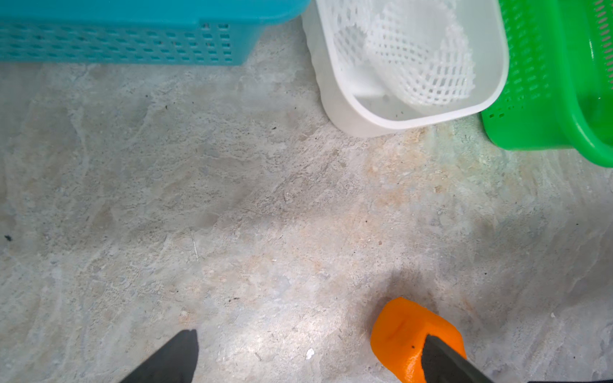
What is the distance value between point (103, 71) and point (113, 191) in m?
0.086

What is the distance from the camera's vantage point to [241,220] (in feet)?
0.683

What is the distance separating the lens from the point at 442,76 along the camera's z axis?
0.636 ft

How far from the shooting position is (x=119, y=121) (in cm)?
19.3

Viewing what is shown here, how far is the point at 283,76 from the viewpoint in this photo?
0.224 meters

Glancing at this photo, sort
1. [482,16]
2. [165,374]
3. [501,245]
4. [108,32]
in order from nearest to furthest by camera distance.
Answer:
[165,374]
[108,32]
[482,16]
[501,245]

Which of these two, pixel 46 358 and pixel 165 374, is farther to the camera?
pixel 46 358

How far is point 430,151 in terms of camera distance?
0.256 meters

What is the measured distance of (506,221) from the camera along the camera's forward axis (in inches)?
10.74

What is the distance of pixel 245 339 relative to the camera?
20.2 centimetres

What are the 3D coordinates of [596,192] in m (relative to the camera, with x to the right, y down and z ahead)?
(0.383, 0.001, 0.310)

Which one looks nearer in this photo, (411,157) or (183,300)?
(183,300)

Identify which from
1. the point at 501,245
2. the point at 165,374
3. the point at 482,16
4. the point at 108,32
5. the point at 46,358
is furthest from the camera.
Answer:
the point at 501,245

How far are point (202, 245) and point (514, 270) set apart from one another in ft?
1.102

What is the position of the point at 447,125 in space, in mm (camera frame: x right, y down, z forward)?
(155, -67, 263)

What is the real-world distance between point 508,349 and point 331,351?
0.210m

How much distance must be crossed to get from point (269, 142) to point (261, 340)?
0.526 ft

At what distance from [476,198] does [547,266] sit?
0.421 ft

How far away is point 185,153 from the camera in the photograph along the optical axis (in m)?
0.202

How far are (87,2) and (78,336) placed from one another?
20.1 centimetres

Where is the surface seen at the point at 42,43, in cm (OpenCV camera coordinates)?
(-16.0, -8.4, 15.5)

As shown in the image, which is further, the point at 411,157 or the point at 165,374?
the point at 411,157

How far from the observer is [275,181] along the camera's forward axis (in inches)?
8.54
